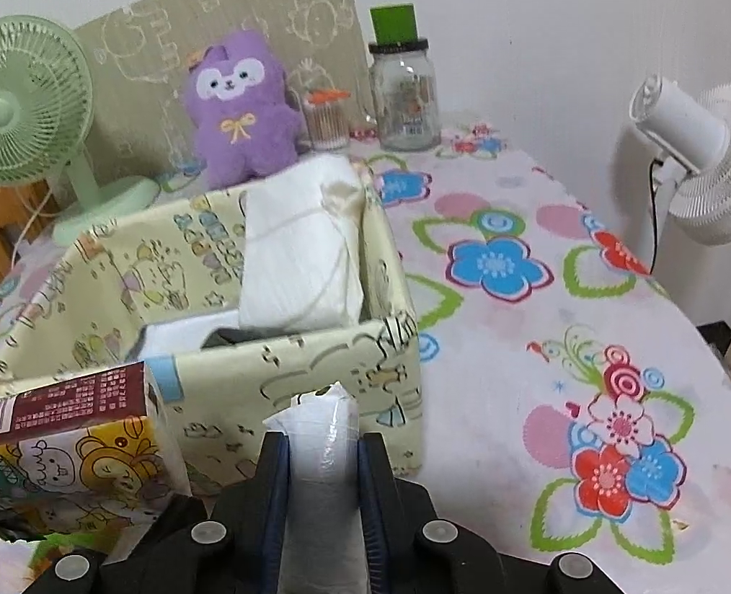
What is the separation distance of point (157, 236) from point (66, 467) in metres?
0.212

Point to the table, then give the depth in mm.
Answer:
[577,303], 289 mm

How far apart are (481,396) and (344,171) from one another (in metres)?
0.142

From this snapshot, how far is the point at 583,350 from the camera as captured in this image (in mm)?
255

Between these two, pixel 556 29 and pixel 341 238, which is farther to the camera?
pixel 556 29

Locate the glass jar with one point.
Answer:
(408,102)

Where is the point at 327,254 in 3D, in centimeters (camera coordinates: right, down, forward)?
(-1.8, -2.1, 21.3)

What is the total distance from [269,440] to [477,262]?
0.871 feet

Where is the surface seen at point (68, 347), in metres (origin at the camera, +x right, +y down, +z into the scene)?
(-0.172, 0.027, 0.217)

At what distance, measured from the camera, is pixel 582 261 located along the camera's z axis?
1.076ft

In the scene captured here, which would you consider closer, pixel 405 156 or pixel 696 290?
pixel 405 156

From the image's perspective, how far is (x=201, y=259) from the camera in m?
0.283

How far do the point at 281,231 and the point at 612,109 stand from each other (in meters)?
0.738

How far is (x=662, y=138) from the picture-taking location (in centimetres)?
54.5

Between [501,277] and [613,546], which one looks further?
[501,277]

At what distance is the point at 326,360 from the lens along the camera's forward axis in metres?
0.147

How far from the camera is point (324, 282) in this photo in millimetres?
210

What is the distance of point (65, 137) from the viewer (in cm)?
41.0

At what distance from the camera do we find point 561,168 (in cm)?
73.6
